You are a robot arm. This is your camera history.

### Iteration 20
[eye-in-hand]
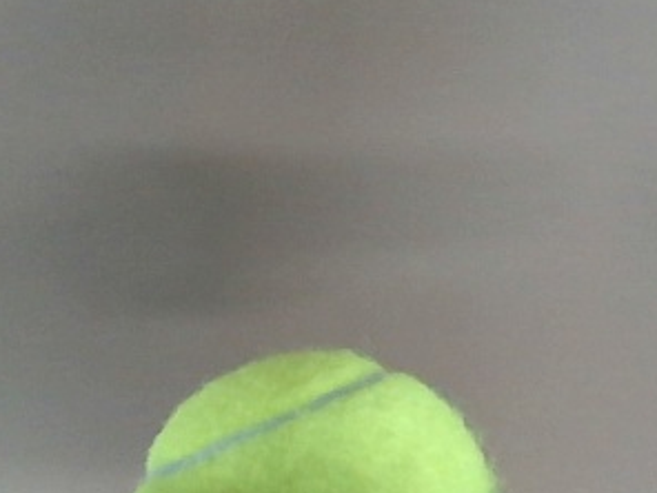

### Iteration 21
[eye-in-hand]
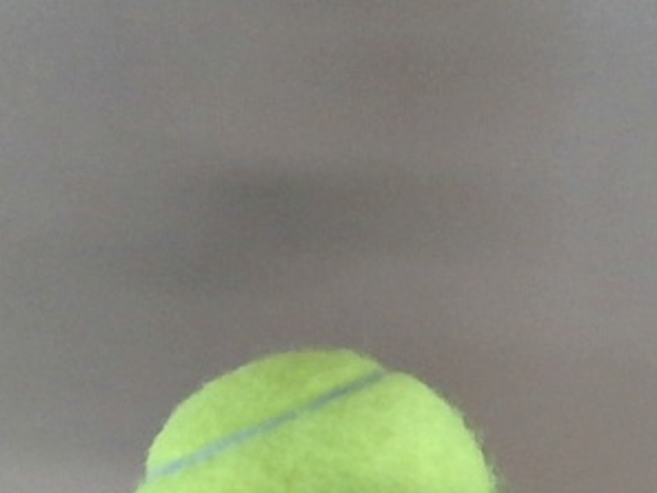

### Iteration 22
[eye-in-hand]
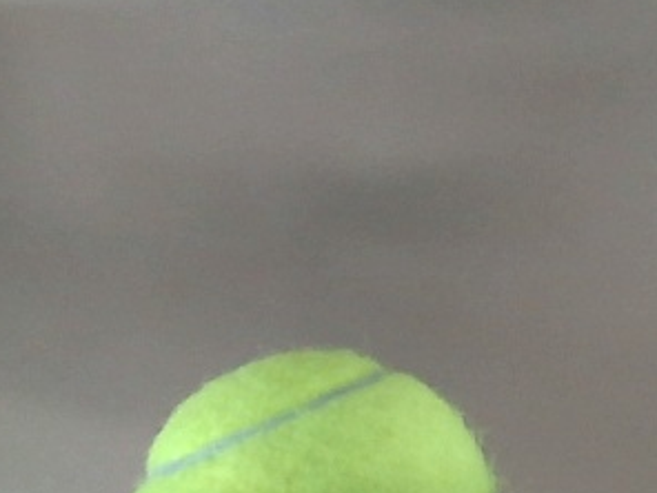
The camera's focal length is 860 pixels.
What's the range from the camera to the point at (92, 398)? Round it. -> about 53 centimeters
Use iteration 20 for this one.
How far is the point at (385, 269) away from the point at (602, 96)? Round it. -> about 11 centimeters
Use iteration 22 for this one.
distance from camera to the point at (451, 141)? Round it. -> about 38 centimeters
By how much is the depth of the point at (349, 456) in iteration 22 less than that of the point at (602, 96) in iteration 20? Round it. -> 16 centimeters
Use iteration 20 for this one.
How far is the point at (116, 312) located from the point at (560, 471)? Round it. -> about 20 centimeters
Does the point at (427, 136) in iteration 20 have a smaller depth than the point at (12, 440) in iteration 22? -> yes
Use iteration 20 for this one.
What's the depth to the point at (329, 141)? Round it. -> about 32 centimeters
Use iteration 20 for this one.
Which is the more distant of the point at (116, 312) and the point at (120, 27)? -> the point at (116, 312)
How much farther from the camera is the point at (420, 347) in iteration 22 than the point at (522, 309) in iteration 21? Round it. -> 6 centimeters
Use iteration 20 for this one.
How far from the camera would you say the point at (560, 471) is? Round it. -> about 38 centimeters
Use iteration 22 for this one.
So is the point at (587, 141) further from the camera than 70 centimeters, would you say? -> no
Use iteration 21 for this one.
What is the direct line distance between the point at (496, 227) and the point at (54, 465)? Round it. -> about 27 centimeters
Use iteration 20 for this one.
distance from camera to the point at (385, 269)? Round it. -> about 34 centimeters
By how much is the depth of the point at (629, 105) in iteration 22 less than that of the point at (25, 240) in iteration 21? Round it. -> 7 centimeters
